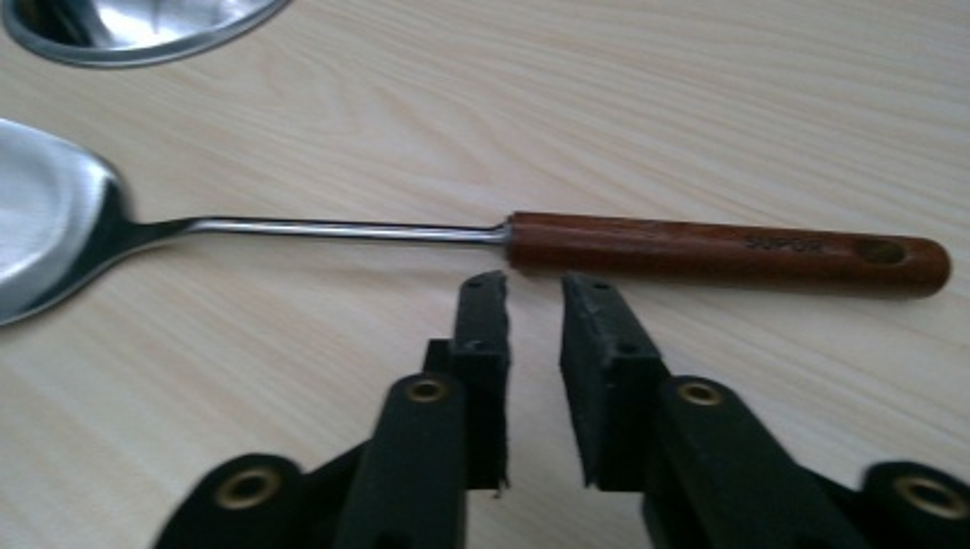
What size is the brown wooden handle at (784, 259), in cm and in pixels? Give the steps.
Physical size ~ 12.2 cm
Edges: (511, 241), (947, 270)
Size in the image = sqrt((947 - 511)**2 + (270 - 241)**2) = 437 px
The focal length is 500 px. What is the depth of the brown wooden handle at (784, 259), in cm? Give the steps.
Depth = focal length * physical size / size in the image = 500 * 12.2 / 437 = 14.0 cm
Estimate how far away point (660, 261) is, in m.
0.143
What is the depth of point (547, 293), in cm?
15.4
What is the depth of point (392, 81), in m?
0.207
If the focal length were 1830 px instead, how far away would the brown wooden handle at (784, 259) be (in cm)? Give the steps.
Depth = focal length * physical size / size in the image = 1830 * 12.2 / 437 = 51.1 cm
